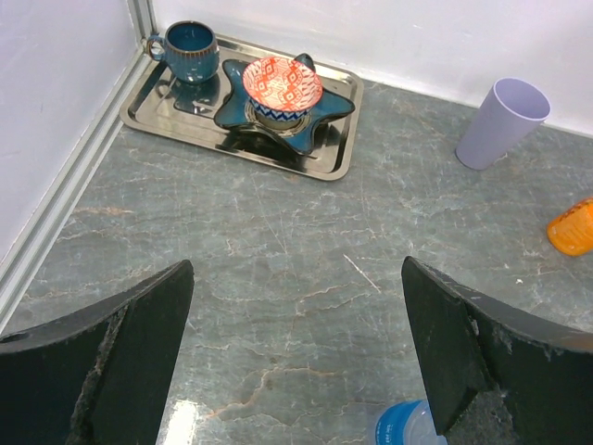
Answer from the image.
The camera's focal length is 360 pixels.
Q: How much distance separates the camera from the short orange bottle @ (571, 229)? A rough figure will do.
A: 0.51 m
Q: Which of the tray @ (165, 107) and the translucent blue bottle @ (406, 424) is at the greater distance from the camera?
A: the tray
